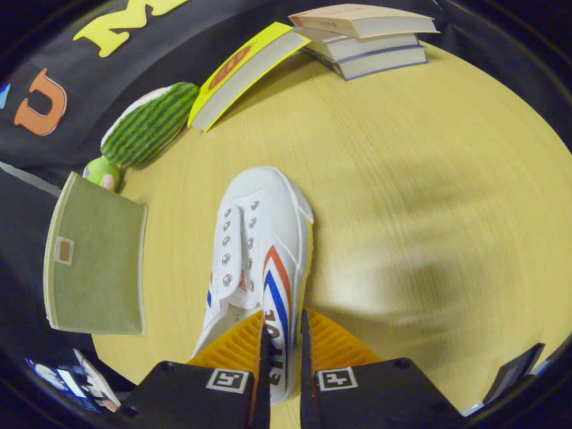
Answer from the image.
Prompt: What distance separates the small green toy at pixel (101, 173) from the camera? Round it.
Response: 44 cm.

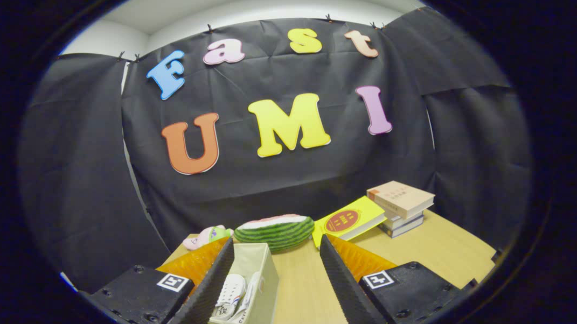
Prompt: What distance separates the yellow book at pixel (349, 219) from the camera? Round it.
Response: 56 cm.

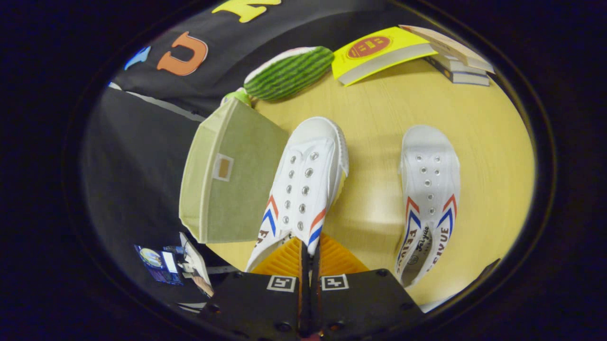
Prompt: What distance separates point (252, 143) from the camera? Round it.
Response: 27 cm.

